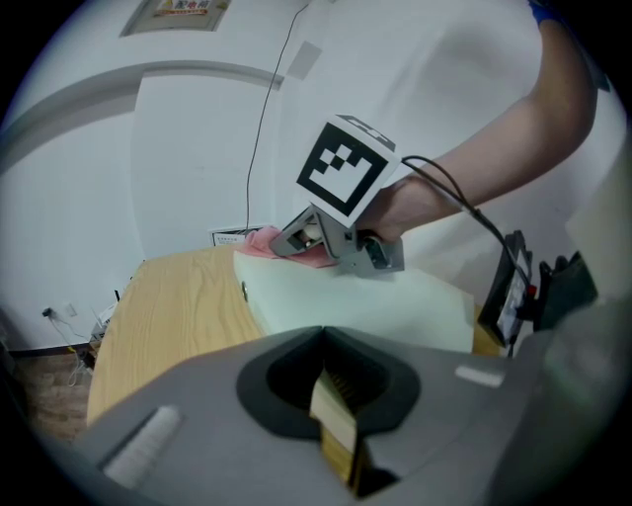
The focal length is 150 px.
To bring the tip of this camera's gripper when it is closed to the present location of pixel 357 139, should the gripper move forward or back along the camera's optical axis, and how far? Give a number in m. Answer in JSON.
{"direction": "back", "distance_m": 0.027}

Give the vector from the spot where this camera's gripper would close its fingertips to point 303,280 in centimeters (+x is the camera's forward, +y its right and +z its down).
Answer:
(6.9, -2.5, -2.0)

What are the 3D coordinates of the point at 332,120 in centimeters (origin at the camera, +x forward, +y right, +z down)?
(8.0, 1.0, -8.9)

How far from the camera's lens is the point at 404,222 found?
0.134 meters

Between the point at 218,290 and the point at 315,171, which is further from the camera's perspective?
the point at 218,290

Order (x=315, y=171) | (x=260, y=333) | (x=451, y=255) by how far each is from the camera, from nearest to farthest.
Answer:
(x=315, y=171), (x=260, y=333), (x=451, y=255)

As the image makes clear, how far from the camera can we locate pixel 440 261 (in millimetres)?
290

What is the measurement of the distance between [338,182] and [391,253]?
0.112m

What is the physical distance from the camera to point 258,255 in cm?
22.2

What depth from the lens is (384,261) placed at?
0.543 feet

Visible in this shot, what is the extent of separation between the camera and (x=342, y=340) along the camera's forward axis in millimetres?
82

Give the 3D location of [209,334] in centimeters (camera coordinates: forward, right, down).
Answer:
(15.1, -13.6, 10.4)

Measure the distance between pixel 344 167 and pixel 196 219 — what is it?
29.18 inches

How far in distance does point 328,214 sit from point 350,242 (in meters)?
0.033

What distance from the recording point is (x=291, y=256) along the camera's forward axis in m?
0.218

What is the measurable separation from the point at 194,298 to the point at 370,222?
0.916 ft

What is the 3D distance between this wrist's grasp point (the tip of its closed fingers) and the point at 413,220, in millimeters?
122

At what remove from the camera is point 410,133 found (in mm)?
282

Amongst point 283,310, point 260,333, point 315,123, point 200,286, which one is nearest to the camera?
point 283,310

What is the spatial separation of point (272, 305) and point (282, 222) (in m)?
0.711

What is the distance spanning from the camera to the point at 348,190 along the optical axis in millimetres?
104

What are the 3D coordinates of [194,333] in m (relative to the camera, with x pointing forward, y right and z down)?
(0.144, -0.158, 0.103)

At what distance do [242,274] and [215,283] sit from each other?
0.342 feet

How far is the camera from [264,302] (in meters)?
0.143

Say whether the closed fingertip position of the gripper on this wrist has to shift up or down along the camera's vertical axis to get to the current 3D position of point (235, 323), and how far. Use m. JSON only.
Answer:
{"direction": "down", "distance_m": 0.042}

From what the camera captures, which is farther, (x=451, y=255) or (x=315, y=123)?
(x=315, y=123)

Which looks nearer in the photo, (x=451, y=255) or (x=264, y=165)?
(x=451, y=255)
